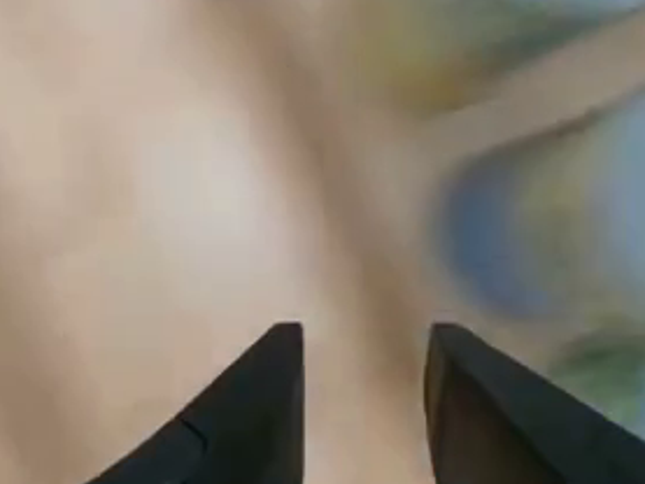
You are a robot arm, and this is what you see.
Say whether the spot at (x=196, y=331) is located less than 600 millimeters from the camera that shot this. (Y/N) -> Y.
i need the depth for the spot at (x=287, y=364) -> About 89 millimeters.
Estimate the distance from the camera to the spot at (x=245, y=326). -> About 304 millimeters.
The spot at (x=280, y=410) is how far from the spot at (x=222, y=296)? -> About 228 millimeters.
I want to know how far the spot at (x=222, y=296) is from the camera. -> About 302 millimeters.
